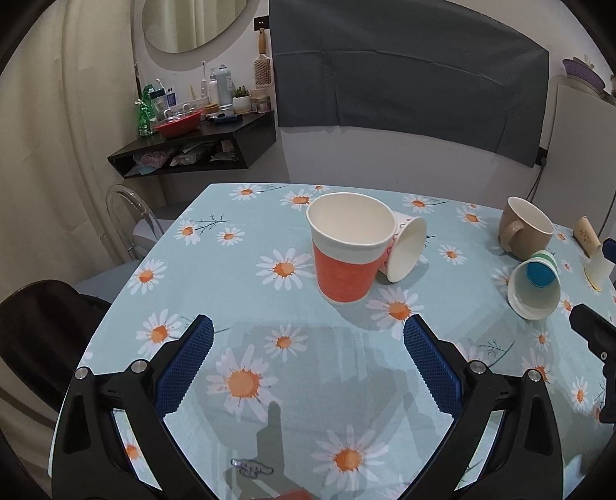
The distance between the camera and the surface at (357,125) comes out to 777 mm.
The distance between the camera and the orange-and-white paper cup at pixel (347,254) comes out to 169 mm.
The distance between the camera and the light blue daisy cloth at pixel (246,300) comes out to 232 mm.
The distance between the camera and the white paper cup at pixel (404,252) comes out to 245 mm.
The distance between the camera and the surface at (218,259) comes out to 278 mm.
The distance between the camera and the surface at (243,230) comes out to 322 mm.
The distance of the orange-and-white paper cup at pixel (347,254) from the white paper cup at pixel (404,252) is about 109 mm.
